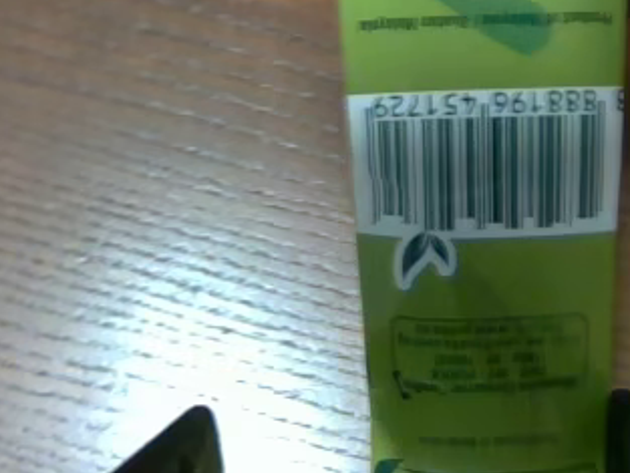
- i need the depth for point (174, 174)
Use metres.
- 0.149m
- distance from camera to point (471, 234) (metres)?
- 0.082m
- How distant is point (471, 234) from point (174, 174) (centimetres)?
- 8.6cm
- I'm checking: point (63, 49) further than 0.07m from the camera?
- yes
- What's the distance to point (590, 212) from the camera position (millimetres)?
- 81mm
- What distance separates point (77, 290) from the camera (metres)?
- 0.159m
